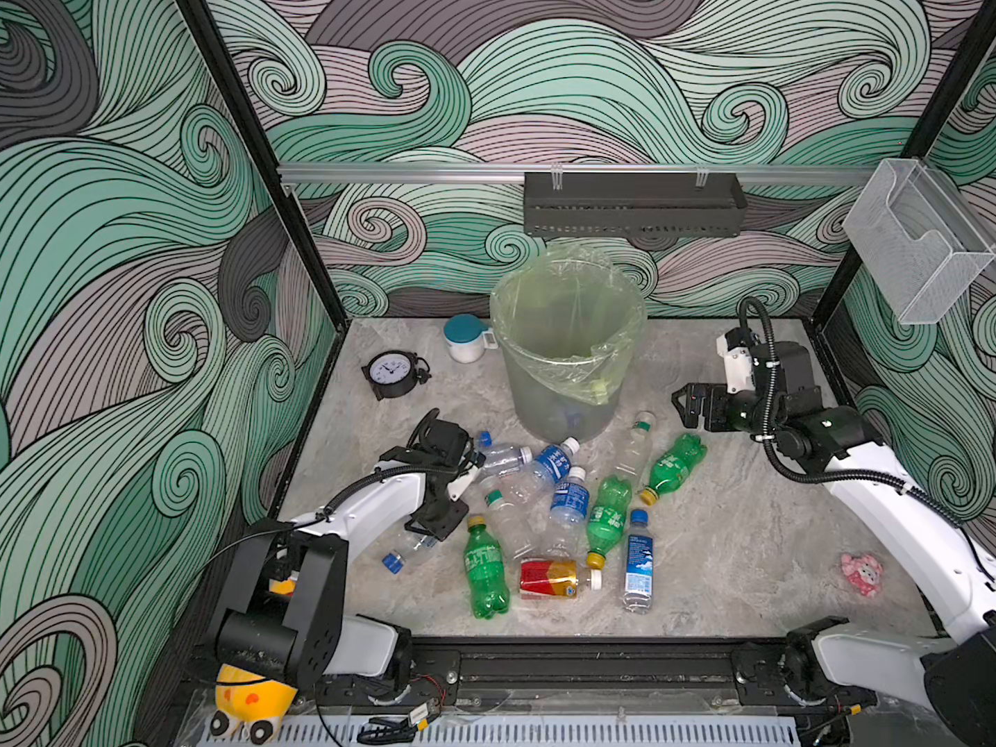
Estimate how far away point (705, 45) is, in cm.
81.9
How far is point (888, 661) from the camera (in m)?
0.53
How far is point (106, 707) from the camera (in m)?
0.63
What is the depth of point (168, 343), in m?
0.73
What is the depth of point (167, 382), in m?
0.73
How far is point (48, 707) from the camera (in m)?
0.56
